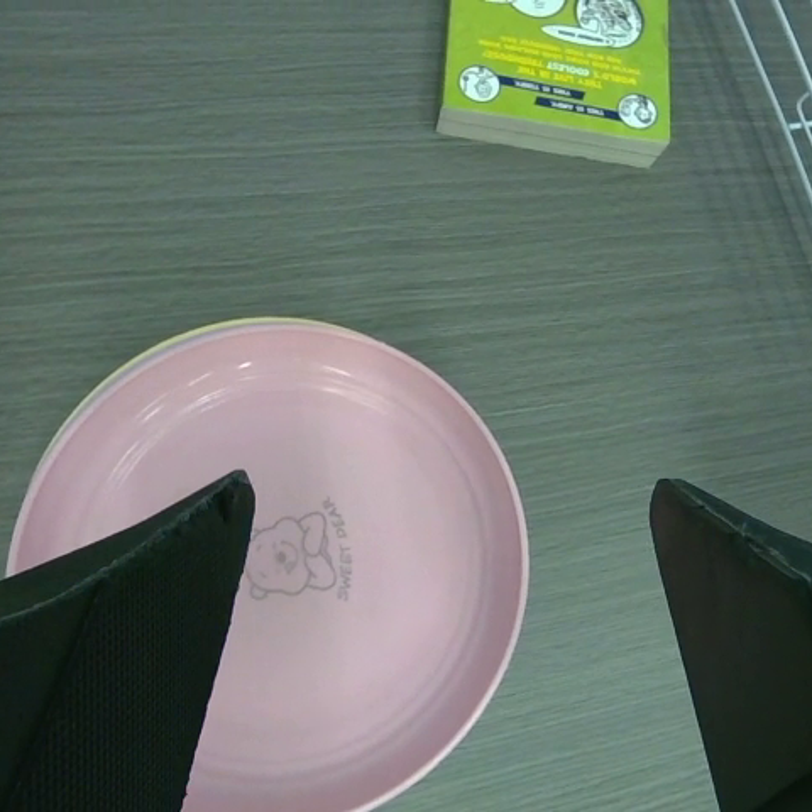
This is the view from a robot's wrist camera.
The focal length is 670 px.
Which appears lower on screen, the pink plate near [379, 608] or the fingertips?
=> the pink plate near [379, 608]
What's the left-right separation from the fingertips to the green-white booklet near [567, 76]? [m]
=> right 0.058
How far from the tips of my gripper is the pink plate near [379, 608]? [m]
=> 0.156
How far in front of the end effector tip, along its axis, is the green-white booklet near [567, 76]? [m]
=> 0.299
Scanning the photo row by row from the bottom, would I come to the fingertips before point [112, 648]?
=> no
